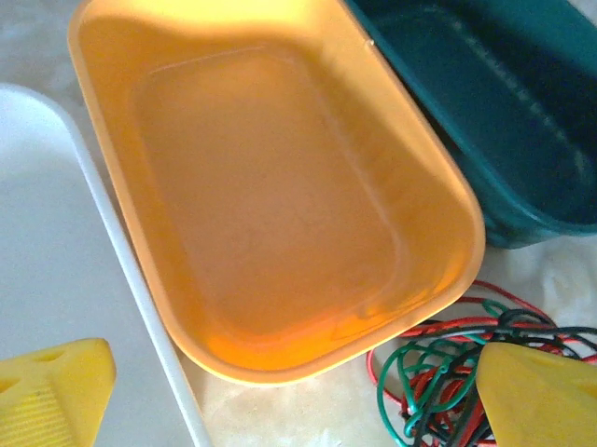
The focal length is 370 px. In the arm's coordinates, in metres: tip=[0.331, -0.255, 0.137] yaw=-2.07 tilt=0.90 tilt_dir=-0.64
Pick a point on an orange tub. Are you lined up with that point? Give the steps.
Orange tub: at (303, 218)
Spot straight below the gripper: (270, 372)
Gap right in the picture ≈ 0.026 m
Gap up in the picture ≈ 0.097 m
Picture right, in the arm's axes = (cos(yaw), sin(yaw)) = (cos(-2.07), sin(-2.07)) = (-0.479, -0.878)
Picture up, in the arm's axes = (-sin(yaw), cos(yaw)) = (0.878, -0.479)
Move = gap right × picture right + gap up × picture up = 0.026 × (-0.479, -0.878) + 0.097 × (0.878, -0.479) = (0.073, -0.069) m
Target = tip + move = (0.331, -0.255) + (0.073, -0.069) = (0.404, -0.324) m
Distance to move = √(0.073² + (-0.069)²) = 0.100 m
Lined up (within 0.02 m)? 0.100 ≥ 0.02, so no
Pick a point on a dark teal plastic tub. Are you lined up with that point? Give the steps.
Dark teal plastic tub: at (500, 72)
Spot straight below the gripper: (270, 372)
Gap right in the picture ≈ 0.199 m
Gap up in the picture ≈ 0.247 m
Picture right, in the arm's axes = (cos(yaw), sin(yaw)) = (cos(-2.07), sin(-2.07)) = (-0.479, -0.878)
Picture up, in the arm's axes = (-sin(yaw), cos(yaw)) = (0.878, -0.479)
Move = gap right × picture right + gap up × picture up = 0.199 × (-0.479, -0.878) + 0.247 × (0.878, -0.479) = (0.122, -0.293) m
Target = tip + move = (0.331, -0.255) + (0.122, -0.293) = (0.453, -0.548) m
Distance to move = √(0.122² + (-0.293)²) = 0.317 m
Lined up (within 0.02 m)? 0.317 ≥ 0.02, so no
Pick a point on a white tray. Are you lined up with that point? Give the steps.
White tray: at (67, 291)
Spot straight below the gripper: (270, 372)
Gap right in the picture ≈ -0.108 m
Gap up in the picture ≈ 0.043 m
Picture right, in the arm's axes = (cos(yaw), sin(yaw)) = (cos(-2.07), sin(-2.07)) = (-0.479, -0.878)
Picture up, in the arm's axes = (-sin(yaw), cos(yaw)) = (0.878, -0.479)
Move = gap right × picture right + gap up × picture up = -0.108 × (-0.479, -0.878) + 0.043 × (0.878, -0.479) = (0.089, 0.074) m
Target = tip + move = (0.331, -0.255) + (0.089, 0.074) = (0.420, -0.181) m
Distance to move = √(0.089² + 0.074²) = 0.116 m
Lined up (within 0.02 m)? 0.116 ≥ 0.02, so no
